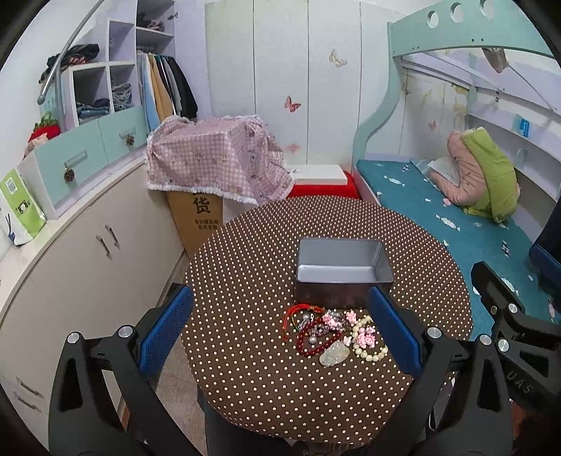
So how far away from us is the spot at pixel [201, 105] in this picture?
1.35m.
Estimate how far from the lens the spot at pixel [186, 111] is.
1.24m.
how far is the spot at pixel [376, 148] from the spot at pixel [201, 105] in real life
1.41m.
